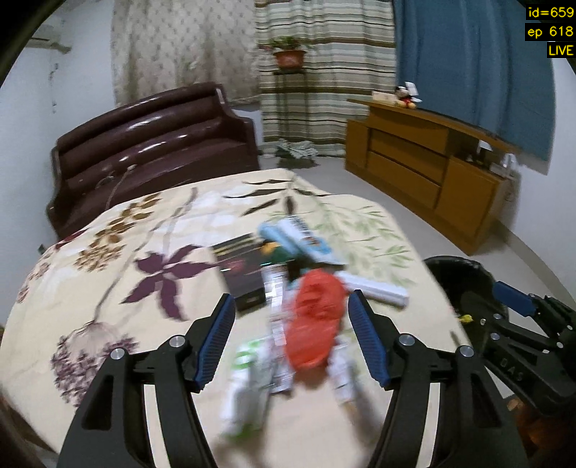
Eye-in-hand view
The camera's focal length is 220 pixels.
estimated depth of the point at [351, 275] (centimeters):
22
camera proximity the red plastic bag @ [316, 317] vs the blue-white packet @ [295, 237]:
red plastic bag
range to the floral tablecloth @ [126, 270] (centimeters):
25
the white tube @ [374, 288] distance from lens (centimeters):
21
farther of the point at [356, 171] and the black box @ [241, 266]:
point at [356, 171]
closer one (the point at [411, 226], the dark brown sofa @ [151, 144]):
point at [411, 226]
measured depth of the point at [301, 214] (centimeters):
34
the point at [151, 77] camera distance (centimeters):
143
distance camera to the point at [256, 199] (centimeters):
41
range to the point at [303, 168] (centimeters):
204
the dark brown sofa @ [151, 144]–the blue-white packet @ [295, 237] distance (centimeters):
204
